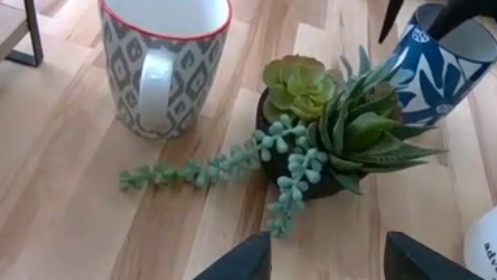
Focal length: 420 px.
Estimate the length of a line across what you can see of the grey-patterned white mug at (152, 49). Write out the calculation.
True span ≈ 7.7 cm
Opposite edges: (106, 54), (223, 42)
Span in pixels = √((223 − 106)² + (54 − 42)²) = 118 px
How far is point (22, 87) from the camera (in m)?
0.323
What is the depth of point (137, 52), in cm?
25.6
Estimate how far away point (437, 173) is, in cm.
41.2
